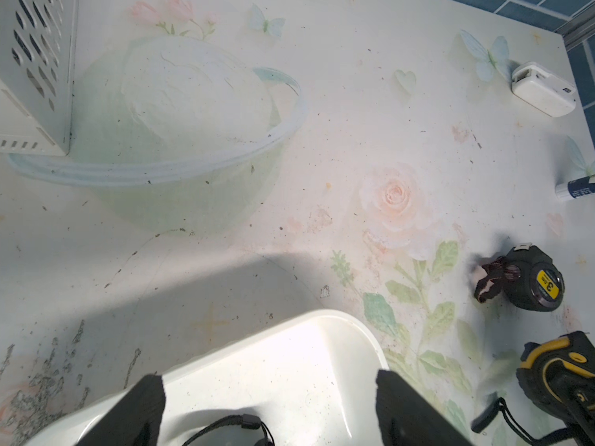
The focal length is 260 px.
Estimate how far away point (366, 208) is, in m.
0.295
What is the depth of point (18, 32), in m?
0.166
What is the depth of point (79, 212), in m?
0.212
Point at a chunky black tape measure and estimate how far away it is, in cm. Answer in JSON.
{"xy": [522, 274], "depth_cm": 29.7}
